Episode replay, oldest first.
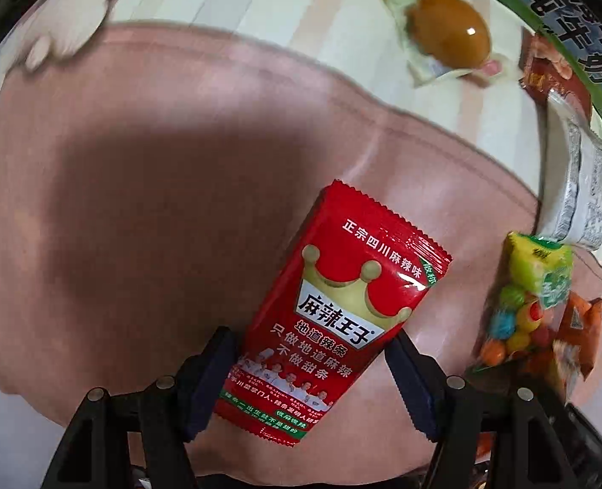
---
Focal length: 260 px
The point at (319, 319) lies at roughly 8.9 centimeters from the camera.
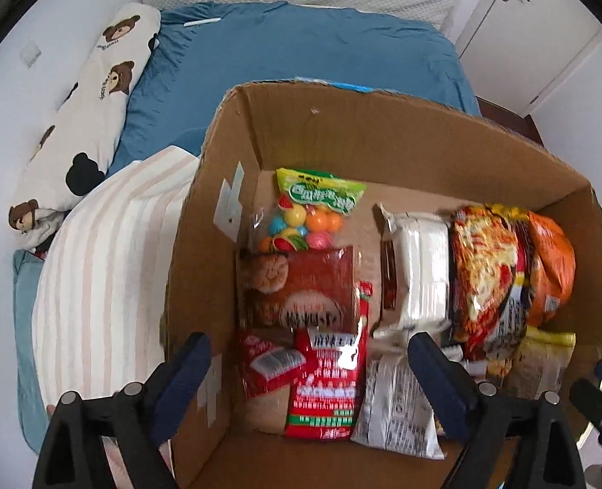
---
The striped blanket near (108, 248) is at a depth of 19.8 centimeters.
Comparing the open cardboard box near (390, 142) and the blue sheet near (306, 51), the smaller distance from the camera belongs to the open cardboard box.
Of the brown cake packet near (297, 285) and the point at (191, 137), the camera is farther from the point at (191, 137).
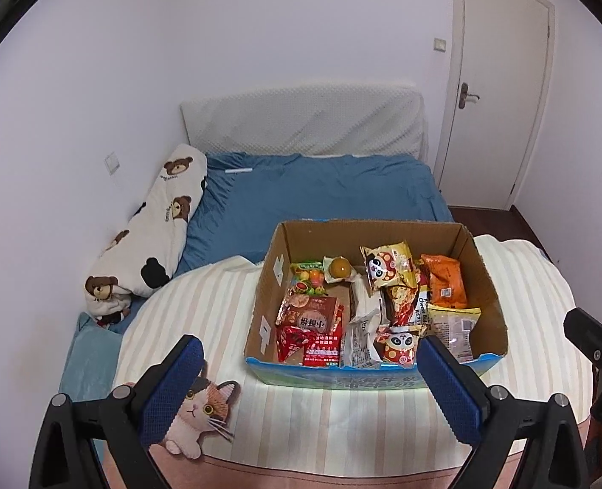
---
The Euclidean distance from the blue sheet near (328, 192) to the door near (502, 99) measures 173.8 centimeters.
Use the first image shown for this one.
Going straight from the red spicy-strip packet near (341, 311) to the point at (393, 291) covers 1.9 centimeters.
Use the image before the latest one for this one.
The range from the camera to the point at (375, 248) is 21.9 centimeters.
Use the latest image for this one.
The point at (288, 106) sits 153.3 centimeters from the camera.
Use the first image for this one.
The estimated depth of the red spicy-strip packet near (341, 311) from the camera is 8.7 centimeters.
